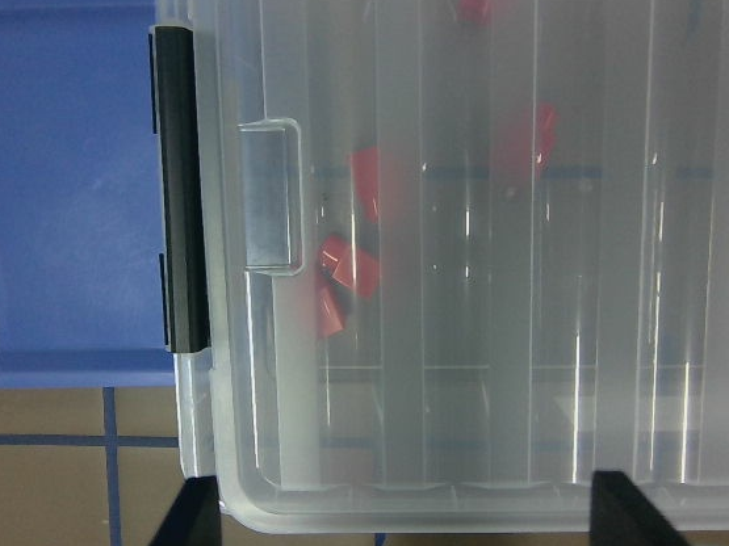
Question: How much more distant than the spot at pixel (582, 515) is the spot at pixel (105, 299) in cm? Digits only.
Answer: 18.3

